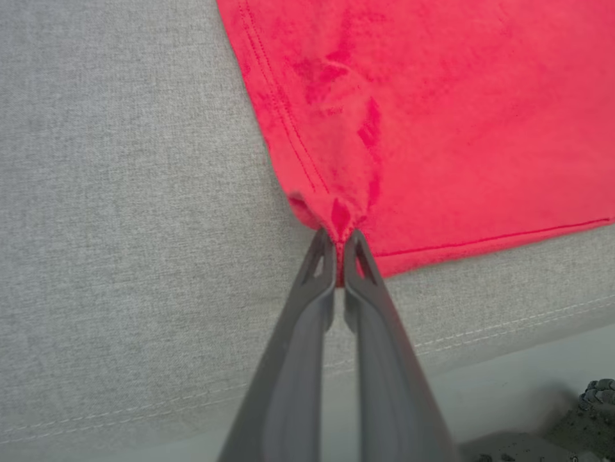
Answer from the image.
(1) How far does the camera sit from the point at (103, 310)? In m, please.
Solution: 0.156m
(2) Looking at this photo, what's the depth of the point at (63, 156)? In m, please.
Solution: 0.162m
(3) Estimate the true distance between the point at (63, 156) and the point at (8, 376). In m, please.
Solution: 0.108m
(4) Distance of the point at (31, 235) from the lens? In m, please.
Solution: 0.156m
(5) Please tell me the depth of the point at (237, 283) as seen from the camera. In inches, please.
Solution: 6.4in
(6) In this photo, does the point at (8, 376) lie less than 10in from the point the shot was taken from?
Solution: yes
